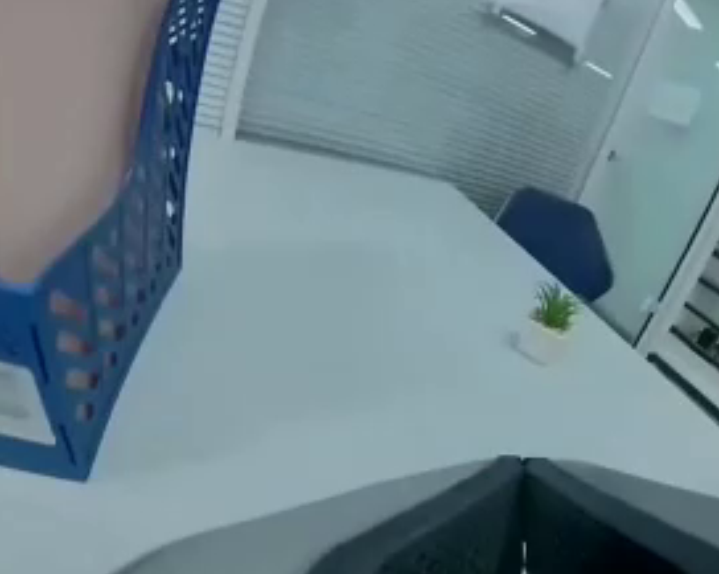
The depth at pixel (701, 255) is 151.4 cm.
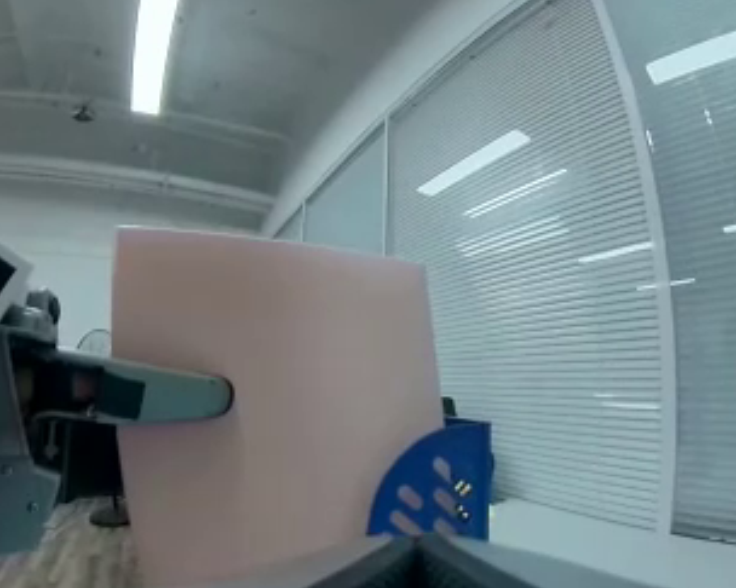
The depth at the pink folder located at (272, 429) is 21.7 cm.
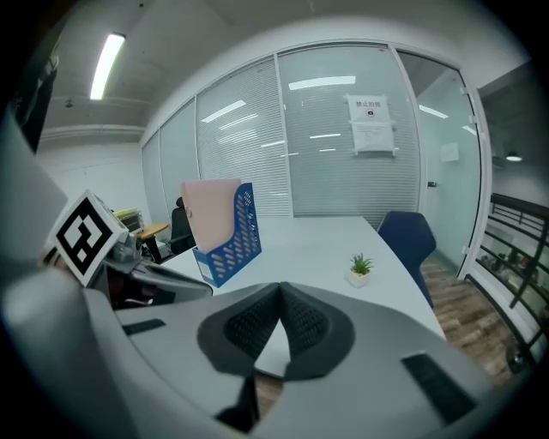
The depth at pixel (165, 165) is 160.9 cm.
